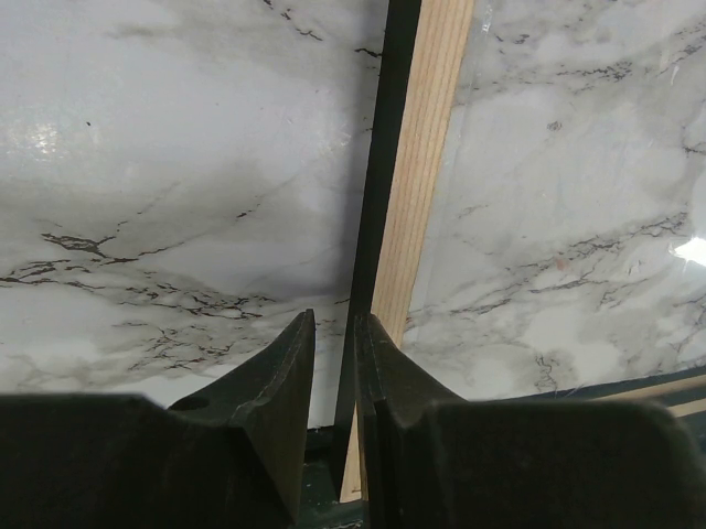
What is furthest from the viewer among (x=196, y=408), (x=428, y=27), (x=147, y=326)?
(x=147, y=326)

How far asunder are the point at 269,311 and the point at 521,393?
0.164 m

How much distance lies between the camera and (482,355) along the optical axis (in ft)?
0.708

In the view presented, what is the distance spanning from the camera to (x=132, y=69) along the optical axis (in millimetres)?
108

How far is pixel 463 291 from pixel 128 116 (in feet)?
0.456

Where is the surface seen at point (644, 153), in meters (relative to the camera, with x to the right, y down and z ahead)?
(0.119, -0.048, 0.176)

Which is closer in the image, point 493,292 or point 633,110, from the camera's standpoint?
point 633,110

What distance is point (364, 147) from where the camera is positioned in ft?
0.451

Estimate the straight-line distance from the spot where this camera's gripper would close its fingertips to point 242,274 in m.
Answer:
0.037

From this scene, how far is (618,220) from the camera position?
193mm

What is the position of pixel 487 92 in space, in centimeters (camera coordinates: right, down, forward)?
(4.3, -5.8, 14.0)

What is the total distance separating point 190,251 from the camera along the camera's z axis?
5.47 inches

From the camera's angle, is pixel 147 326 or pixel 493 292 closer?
pixel 147 326

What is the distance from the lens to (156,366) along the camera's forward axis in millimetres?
159

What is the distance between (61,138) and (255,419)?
9.7 centimetres

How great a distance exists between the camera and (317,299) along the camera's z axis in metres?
0.165

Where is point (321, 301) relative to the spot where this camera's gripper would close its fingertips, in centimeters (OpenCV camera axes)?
(-0.7, -0.7, 1.7)

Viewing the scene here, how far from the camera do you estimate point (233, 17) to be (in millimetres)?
108

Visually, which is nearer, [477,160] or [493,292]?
[477,160]

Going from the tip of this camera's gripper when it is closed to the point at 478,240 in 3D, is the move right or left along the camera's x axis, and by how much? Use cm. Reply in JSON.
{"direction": "right", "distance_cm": 5.6}

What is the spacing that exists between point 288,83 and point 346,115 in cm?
2.0

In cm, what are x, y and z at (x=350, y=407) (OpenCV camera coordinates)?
(-0.2, 5.8, 18.3)

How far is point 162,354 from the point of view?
6.20 inches

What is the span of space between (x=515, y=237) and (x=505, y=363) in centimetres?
7.9

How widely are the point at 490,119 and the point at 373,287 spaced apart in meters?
0.070

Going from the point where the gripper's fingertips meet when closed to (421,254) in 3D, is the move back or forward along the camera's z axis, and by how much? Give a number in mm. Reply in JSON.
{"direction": "forward", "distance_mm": 20}

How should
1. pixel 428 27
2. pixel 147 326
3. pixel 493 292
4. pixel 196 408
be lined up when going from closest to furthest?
pixel 196 408, pixel 428 27, pixel 147 326, pixel 493 292
